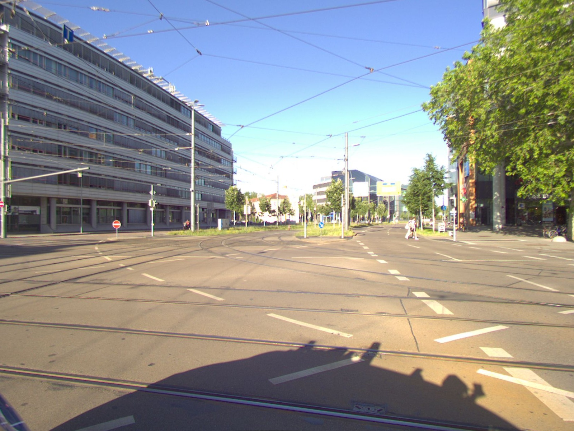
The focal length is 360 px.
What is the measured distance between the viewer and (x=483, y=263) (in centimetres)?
1422

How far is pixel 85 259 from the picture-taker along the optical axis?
16.5 meters

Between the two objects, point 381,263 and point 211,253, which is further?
point 211,253

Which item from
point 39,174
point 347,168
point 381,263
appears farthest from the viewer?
point 39,174

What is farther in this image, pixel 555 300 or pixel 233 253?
pixel 233 253

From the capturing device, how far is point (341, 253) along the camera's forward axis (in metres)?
19.4

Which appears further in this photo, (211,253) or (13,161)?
(13,161)

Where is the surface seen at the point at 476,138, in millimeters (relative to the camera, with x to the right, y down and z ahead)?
(15902, -6294, 30754)

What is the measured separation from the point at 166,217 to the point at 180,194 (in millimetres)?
6136

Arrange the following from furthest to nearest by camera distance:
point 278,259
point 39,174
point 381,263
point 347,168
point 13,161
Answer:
point 39,174, point 13,161, point 347,168, point 278,259, point 381,263

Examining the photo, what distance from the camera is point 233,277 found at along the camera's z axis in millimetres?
10573

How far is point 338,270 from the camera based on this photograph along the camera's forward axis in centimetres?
1217

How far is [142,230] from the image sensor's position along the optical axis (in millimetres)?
57729

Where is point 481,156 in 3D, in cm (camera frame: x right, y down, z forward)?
(1510, -442, 2850)

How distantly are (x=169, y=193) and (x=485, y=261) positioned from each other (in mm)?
58159

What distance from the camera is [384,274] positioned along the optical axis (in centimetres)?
1111

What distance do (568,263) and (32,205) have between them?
49.3 m

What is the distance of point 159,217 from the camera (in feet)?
211

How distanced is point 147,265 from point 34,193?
34.8 meters

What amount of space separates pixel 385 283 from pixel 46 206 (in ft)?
149

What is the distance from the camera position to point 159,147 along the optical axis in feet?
202

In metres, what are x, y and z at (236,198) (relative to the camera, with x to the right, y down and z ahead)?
(-6.76, -2.20, 47.83)

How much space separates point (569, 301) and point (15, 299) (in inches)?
451
